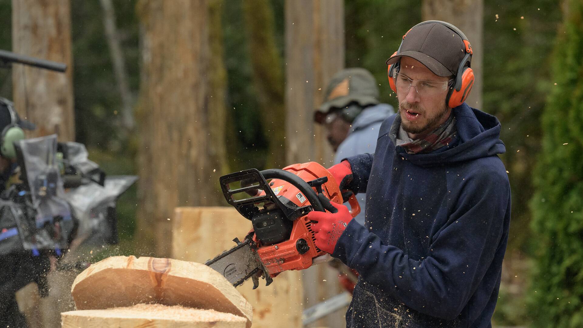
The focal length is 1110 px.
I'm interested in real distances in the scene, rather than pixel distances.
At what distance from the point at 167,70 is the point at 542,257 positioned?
188 inches

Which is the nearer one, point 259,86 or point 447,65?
point 447,65

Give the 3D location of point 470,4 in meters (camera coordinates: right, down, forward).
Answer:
(1.34, -1.19, 8.27)

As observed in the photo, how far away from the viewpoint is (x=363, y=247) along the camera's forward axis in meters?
4.18

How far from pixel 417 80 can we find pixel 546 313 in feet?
19.1

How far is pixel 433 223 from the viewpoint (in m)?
4.17

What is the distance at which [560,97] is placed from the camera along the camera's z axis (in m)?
9.61

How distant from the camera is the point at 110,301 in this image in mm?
3996

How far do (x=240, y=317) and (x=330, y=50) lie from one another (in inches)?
351

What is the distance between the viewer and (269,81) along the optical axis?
26.1 metres

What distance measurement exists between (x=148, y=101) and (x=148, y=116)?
5.20m

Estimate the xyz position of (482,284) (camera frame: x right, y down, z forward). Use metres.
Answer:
(0.73, 0.46, 4.22)

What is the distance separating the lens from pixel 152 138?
41.1 feet

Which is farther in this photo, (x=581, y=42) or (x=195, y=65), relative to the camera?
(x=195, y=65)

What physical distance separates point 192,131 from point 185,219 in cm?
443

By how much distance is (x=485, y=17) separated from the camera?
65.7 ft

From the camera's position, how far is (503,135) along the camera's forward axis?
59.6 feet

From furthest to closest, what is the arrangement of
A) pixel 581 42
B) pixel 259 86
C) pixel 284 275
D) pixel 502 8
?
1. pixel 259 86
2. pixel 502 8
3. pixel 581 42
4. pixel 284 275

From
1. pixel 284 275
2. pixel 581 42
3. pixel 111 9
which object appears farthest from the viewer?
pixel 111 9

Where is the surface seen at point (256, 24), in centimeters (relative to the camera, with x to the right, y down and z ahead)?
(-82, -322, 2548)

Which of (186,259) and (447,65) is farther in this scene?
(186,259)

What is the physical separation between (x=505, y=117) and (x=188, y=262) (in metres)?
15.8

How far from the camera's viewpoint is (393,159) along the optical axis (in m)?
4.57
